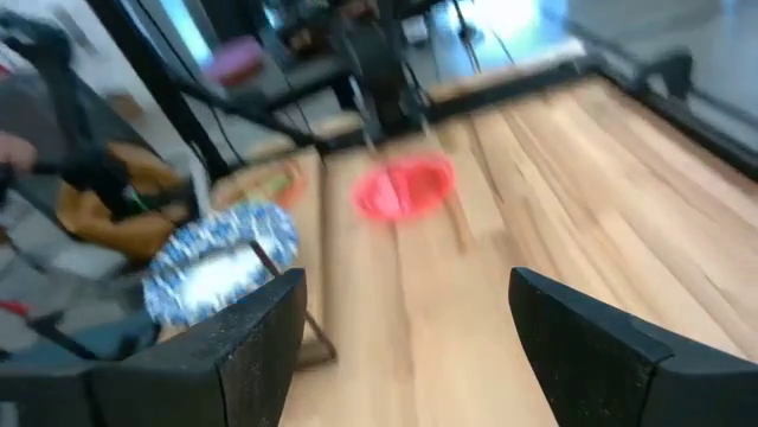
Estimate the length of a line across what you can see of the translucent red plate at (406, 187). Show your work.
Physical size: about 15.1 cm
Edge pixels: (353, 194), (452, 183)
Size in pixels = sqrt((452 - 353)^2 + (194 - 183)^2) = 100 px
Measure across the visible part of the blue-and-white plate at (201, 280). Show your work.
Physical size: about 17.9 cm
Edge pixels: (145, 301), (290, 217)
Size in pixels = sqrt((290 - 145)^2 + (301 - 217)^2) = 168 px
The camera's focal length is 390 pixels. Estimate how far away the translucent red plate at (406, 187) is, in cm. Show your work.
Depth = focal length * physical size / size in pixels = 390 * 15.1 / 100 = 58.9 cm
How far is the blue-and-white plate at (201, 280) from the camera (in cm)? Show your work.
Depth = focal length * physical size / size in pixels = 390 * 17.9 / 168 = 41.6 cm
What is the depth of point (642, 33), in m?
2.517
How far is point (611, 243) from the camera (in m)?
0.399
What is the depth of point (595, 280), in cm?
37.3
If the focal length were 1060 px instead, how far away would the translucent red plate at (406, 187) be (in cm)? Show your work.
Depth = focal length * physical size / size in pixels = 1060 * 15.1 / 100 = 160.1 cm
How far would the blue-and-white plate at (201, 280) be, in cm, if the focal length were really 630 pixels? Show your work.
Depth = focal length * physical size / size in pixels = 630 * 17.9 / 168 = 67.1 cm
